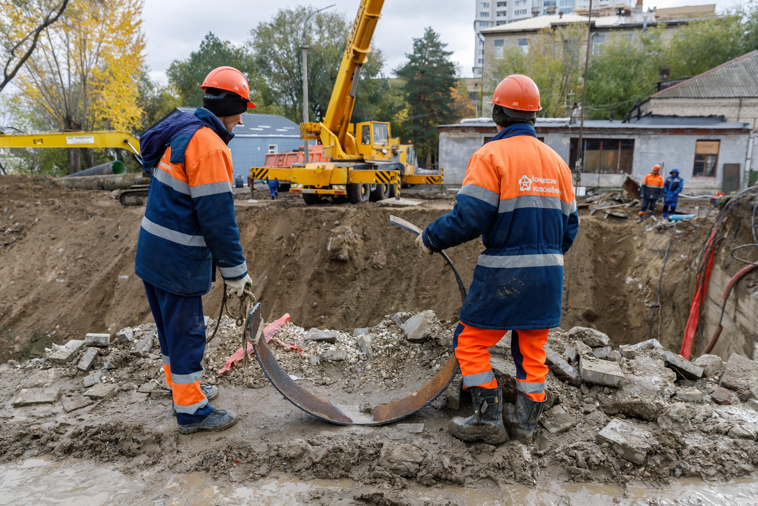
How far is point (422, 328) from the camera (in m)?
3.88
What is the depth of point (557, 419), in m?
2.67
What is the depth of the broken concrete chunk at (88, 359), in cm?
358.6
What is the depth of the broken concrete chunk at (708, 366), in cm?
330.9
